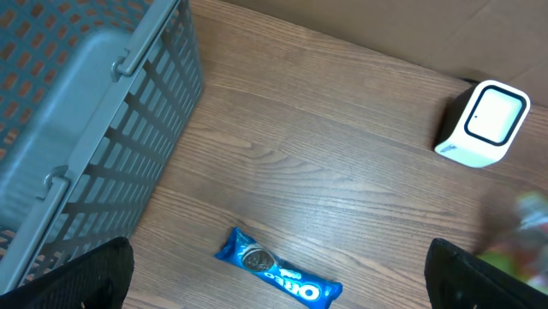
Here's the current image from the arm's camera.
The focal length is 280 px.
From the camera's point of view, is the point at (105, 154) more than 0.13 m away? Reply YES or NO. YES
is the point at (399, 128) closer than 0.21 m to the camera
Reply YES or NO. NO
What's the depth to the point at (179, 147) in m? 0.483 m
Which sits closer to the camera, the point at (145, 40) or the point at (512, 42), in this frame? The point at (145, 40)
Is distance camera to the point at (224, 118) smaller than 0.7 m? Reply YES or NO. YES
